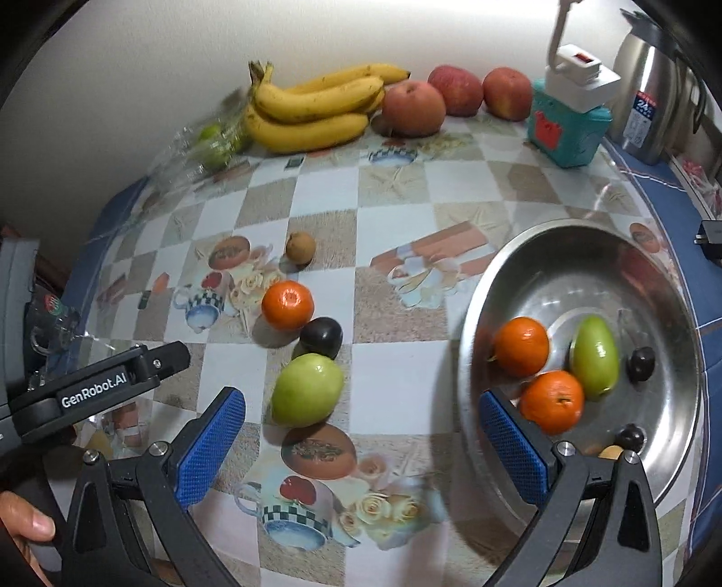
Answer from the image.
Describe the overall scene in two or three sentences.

A gripper with blue textured pads reaches over a table covered with a checked, patterned cloth. Several pieces of fruit lie on the cloth, and more sit in a shiny metal bowl on the right. Along the back are more fruit, a teal container and a metal jug.

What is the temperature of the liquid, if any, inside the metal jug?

The photo can't show that.

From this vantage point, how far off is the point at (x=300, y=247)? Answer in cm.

20.8 cm

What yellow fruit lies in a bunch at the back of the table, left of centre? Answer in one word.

Bananas

